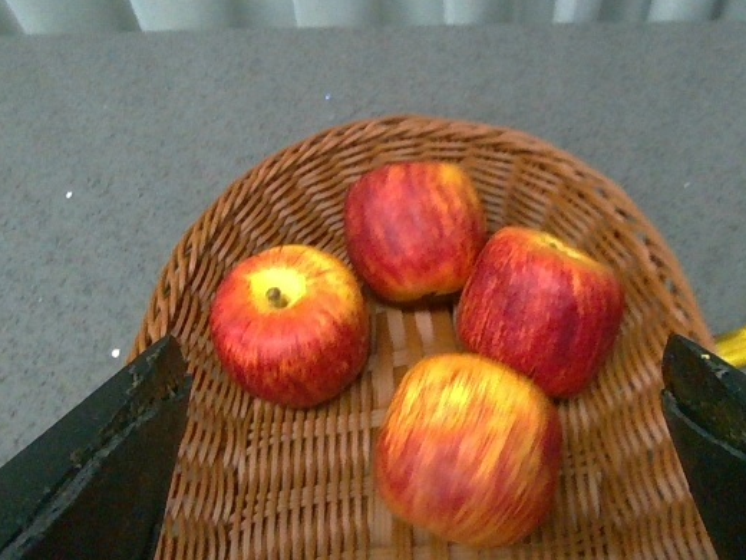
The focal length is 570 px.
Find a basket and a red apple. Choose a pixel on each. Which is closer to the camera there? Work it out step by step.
Basket: pixel (270, 481), depth ≈ 26.4 cm
Red apple: pixel (468, 445), depth ≈ 19.9 cm
Comparison: 19.9 < 26.4
Answer: red apple
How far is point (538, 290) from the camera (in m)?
0.237
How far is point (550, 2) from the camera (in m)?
0.521
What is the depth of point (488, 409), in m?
0.207
